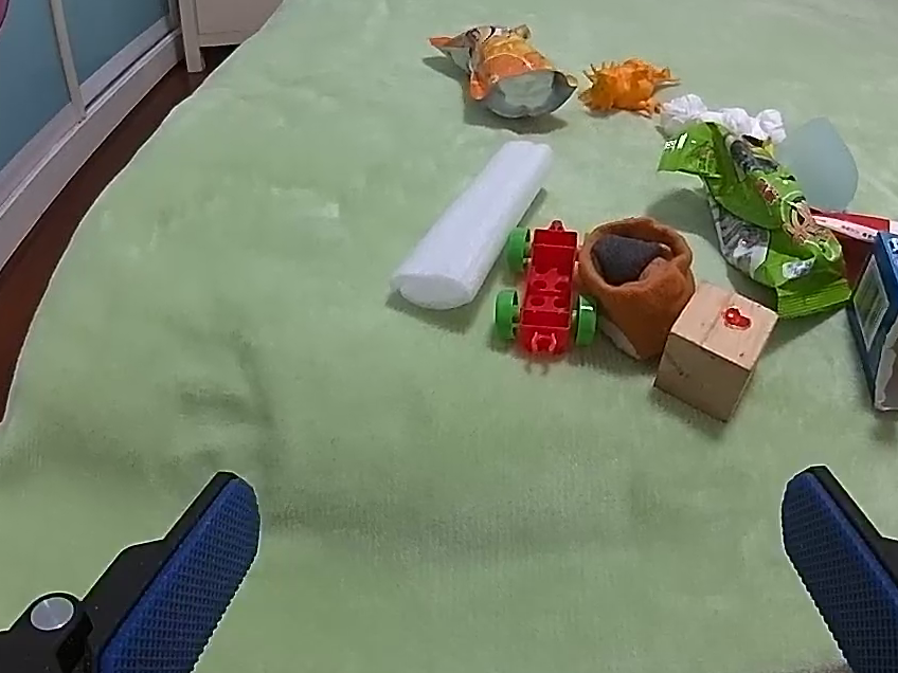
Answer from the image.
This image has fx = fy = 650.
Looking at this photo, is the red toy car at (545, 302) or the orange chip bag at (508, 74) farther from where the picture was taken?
orange chip bag
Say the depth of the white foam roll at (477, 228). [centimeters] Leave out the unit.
28.2
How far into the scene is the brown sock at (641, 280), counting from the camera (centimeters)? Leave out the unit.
25.1
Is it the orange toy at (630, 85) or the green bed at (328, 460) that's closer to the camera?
green bed
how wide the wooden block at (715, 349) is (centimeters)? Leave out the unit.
3.5
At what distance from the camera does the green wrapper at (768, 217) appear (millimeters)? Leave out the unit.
302
